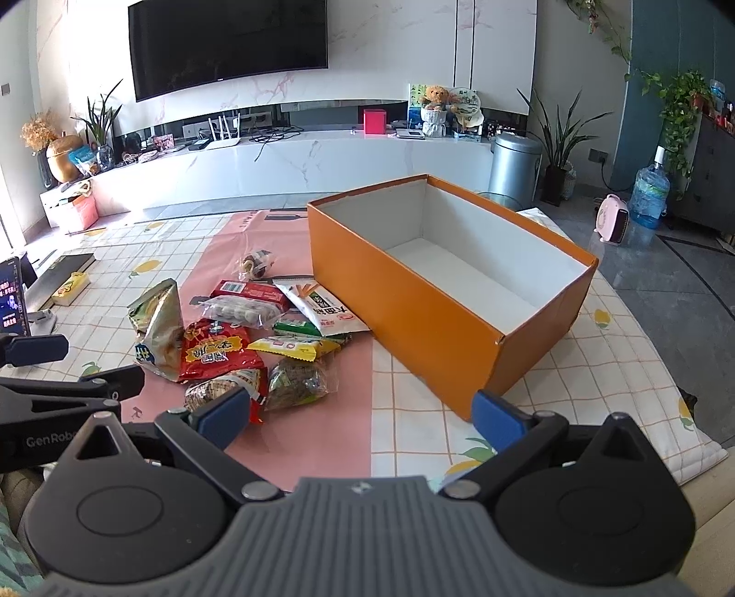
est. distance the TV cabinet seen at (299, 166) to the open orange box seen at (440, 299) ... 167.9 centimetres
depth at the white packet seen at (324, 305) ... 41.8 centimetres
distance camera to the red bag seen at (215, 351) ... 34.1 centimetres
